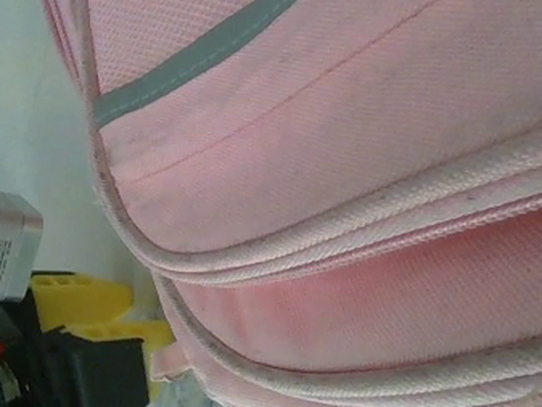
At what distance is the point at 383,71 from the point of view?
0.121 metres

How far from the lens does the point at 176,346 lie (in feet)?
1.053

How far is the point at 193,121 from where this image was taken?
156mm

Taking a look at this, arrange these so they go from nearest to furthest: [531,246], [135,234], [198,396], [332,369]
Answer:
1. [531,246]
2. [332,369]
3. [135,234]
4. [198,396]

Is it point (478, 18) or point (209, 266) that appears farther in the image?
point (209, 266)

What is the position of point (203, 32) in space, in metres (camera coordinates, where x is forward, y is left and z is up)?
(0.153, 0.017, 0.042)

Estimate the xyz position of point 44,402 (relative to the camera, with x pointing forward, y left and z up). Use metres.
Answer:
(0.280, 0.102, -0.089)

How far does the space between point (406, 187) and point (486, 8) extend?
33mm

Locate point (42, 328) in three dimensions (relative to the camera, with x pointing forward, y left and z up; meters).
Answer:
(0.337, 0.124, -0.068)

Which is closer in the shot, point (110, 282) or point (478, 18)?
point (478, 18)

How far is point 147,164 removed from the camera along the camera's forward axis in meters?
0.169

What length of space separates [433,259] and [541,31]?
43 millimetres

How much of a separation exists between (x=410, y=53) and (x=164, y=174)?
0.248 feet

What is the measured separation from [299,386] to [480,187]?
0.191 ft

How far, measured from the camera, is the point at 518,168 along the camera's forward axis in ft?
0.322

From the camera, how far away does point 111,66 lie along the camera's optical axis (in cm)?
17.8

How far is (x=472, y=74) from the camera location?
108mm

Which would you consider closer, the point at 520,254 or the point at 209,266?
the point at 520,254

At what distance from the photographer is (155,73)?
16.5 centimetres

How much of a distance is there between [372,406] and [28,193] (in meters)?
0.390

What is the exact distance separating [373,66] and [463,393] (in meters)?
0.061

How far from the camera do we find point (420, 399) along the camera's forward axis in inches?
4.54

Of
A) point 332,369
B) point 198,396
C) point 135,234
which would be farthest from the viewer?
point 198,396
